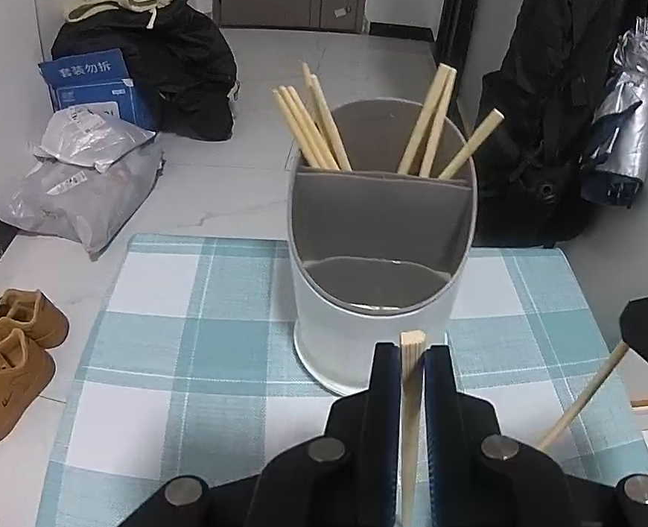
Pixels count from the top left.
What's the range from the camera to the spot at (562, 335)? Give it in cm. Number only. 35.6
What's the range from the camera to the spot at (378, 47)? Give it in cm. Number only. 213.2
What's the range from the camera to the spot at (623, 364)? Give it in cm. Number only. 51.6
What's the range from the camera to the spot at (24, 223)? Give it in cm. Number only. 99.7
What's the range from the camera to the spot at (151, 268)? Give it in cm. Number only. 40.5
What's the range from the camera to the spot at (395, 12)? Give it in cm. Number only. 219.8
Length of the straight line joining the spot at (378, 47) and the spot at (562, 335)? Give it in cm. Number only. 211.9
